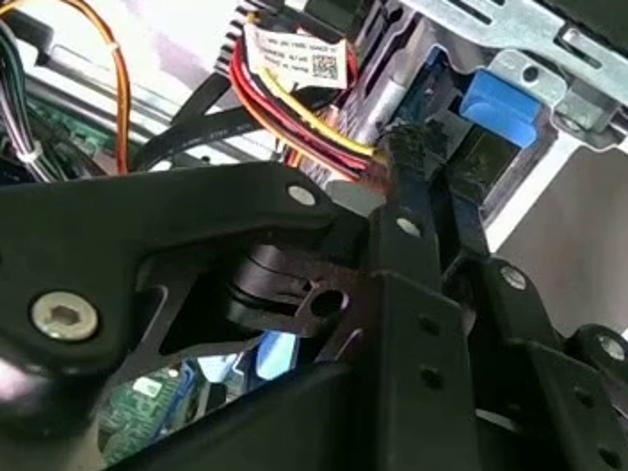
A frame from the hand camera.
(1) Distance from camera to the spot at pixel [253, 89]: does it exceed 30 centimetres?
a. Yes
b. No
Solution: b. No
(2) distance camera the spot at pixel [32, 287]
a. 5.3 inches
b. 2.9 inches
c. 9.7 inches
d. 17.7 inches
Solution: b. 2.9 inches
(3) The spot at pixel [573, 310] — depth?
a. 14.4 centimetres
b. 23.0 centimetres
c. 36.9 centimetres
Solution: b. 23.0 centimetres
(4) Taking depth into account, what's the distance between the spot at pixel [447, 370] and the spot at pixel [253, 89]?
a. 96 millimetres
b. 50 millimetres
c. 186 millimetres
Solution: a. 96 millimetres
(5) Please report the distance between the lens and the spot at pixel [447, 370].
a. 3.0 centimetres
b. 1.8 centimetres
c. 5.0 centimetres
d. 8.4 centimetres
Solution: d. 8.4 centimetres
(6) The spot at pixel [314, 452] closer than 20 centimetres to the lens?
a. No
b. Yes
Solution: b. Yes
